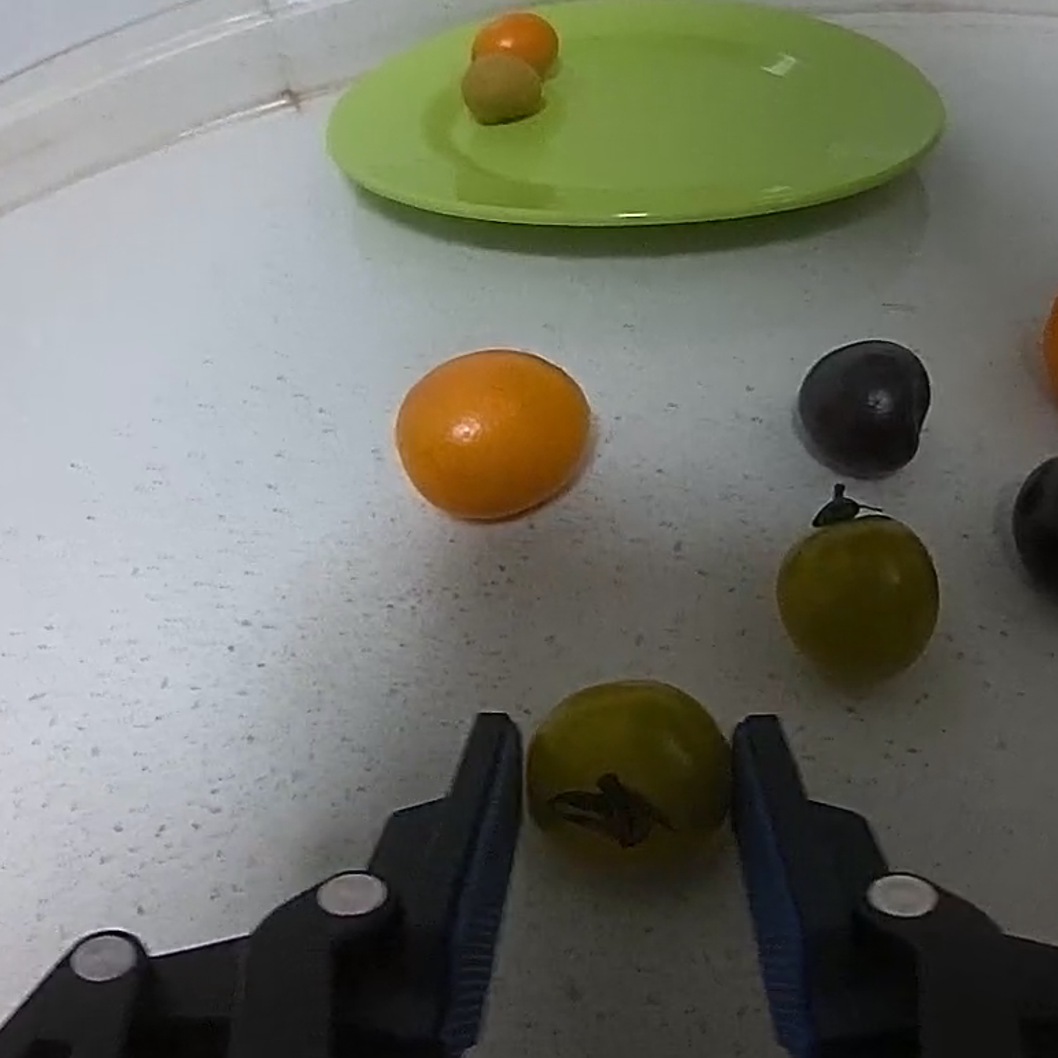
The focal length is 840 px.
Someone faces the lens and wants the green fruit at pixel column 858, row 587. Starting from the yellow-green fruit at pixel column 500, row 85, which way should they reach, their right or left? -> left
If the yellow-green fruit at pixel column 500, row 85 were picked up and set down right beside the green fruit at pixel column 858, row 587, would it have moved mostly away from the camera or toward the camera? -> toward the camera
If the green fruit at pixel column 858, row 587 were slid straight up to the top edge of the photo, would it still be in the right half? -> yes
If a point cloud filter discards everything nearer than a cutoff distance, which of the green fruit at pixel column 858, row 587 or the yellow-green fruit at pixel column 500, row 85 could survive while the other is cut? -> the yellow-green fruit
